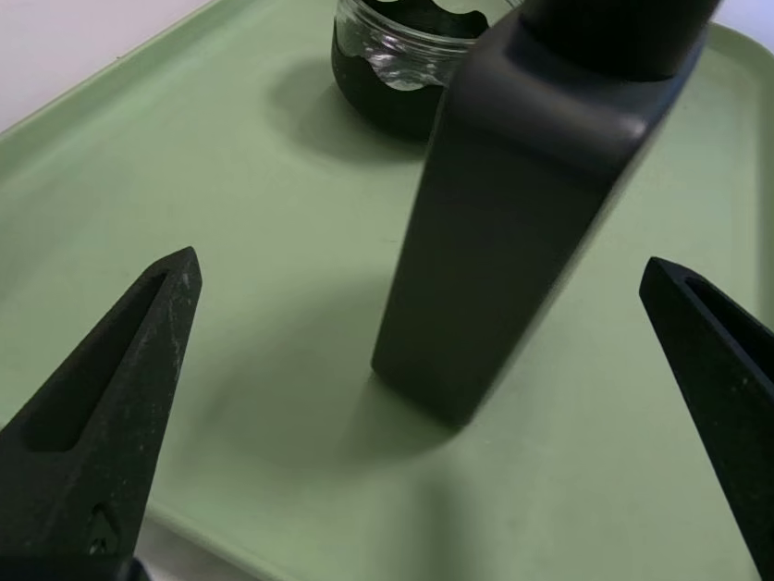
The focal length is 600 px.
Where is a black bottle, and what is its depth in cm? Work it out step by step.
Position in the image: (571, 79)
Edge pixels: (446, 94), (609, 197)
Size in pixels = √((609 − 446)² + (197 − 94)²) = 193 px
Actual size ≈ 3.2 cm
Depth = focal length × actual size / size in pixels = 600 × 3.2 / 193 = 9.9 cm
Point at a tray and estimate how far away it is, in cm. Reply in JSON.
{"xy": [204, 150], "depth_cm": 23.1}
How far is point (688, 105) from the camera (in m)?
0.32
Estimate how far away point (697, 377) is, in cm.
10.1
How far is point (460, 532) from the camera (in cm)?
15.3
